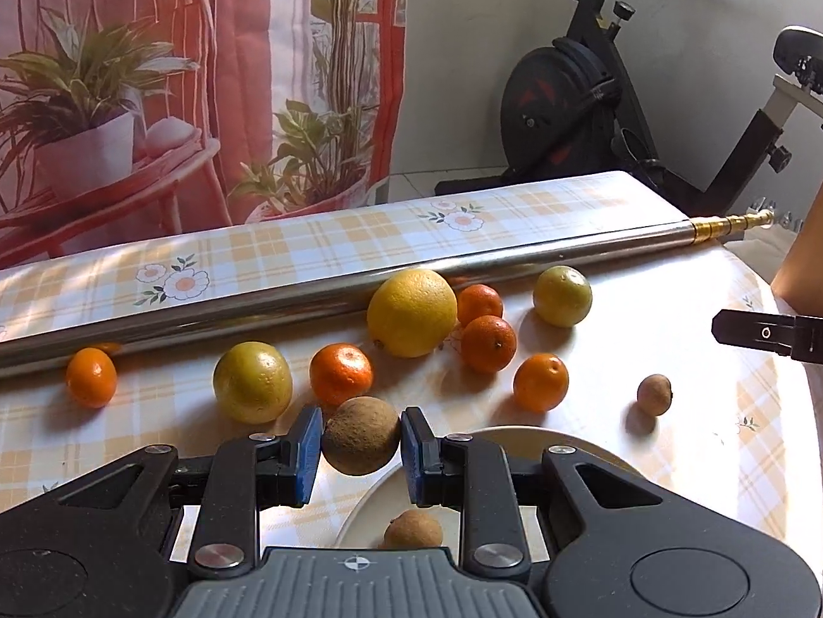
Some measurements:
Input: Which fits the blank to make this false, farther from or closer to: 'the round brown rough-skinned fruit seen at [361, 444] is ___ the camera than the large yellow citrus fruit seen at [412, 311]'?
Output: Farther from.
Input: If a second camera were placed far out along the first camera's view direction, facing back at it, which object would it see as more distant, the round brown rough-skinned fruit seen at [361, 444] or the large yellow citrus fruit seen at [412, 311]?
Output: The round brown rough-skinned fruit.
